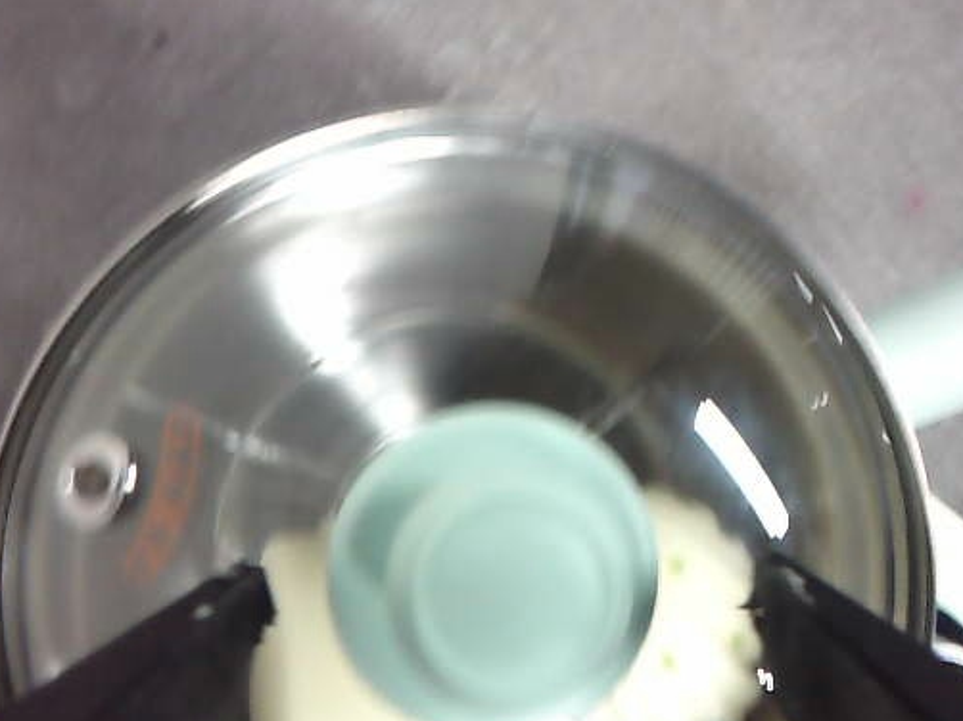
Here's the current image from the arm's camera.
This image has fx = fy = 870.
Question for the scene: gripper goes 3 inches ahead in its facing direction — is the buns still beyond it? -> no
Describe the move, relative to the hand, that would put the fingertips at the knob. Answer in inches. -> left by 0.1 inches, up by 0.5 inches, back by 0.7 inches
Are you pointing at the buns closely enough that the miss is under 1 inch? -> no
